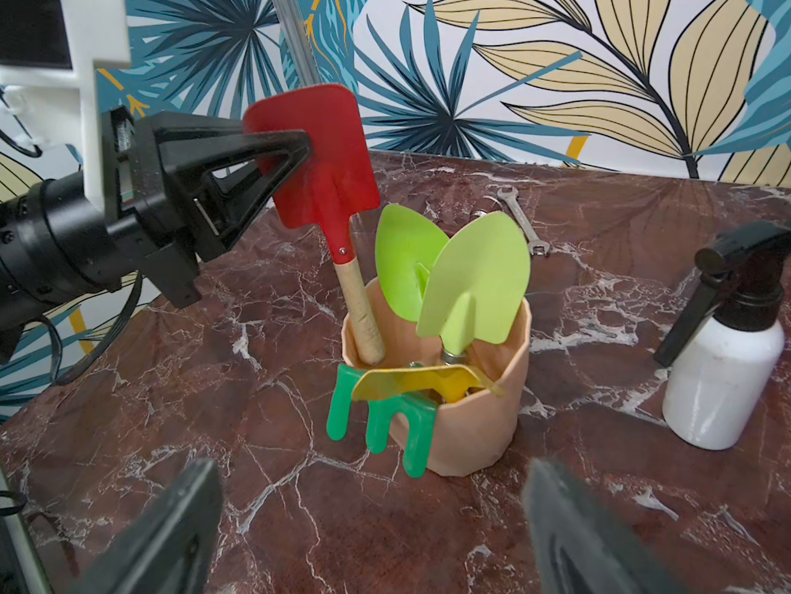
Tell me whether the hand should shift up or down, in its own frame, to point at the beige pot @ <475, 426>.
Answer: Down.
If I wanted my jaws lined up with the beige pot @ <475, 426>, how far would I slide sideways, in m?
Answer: 0.066m to the right.
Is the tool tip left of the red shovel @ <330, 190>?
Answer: No.
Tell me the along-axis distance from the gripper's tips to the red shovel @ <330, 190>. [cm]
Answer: Approx. 18.8cm.
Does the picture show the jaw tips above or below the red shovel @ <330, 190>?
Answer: Below.
